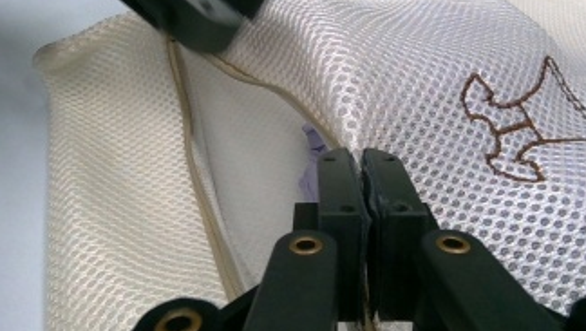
Tell me the distance from the viewpoint to pixel (369, 71). Tell me briefly.
Pixel (369, 71) sits about 12.2 centimetres away.
how far away is pixel (85, 125) from the camera in this shot
Tell me briefly.
I'd say 21.3 centimetres.
How far away does pixel (545, 17) sit from the point where this was shot? Tell me briefly.
Its depth is about 28.2 centimetres.
Estimate, in the real 3D scene, the distance from pixel (545, 17) to pixel (134, 143). Tell me briefly.
~30.2 centimetres
how far is pixel (85, 125) from pixel (523, 223) in real life
Tell me briefly.
Estimated: 20.6 centimetres.
What's the camera's distance to pixel (523, 223)? Tell me briefly.
Approximately 10.0 centimetres.
Next: pixel (425, 302) or pixel (134, 143), which is closer to the camera? Tell me briefly.
Pixel (425, 302), by the look of it.
How far away does pixel (288, 156) sit from the point where this was shot? Tell me briefly.
I'd say 19.6 centimetres.
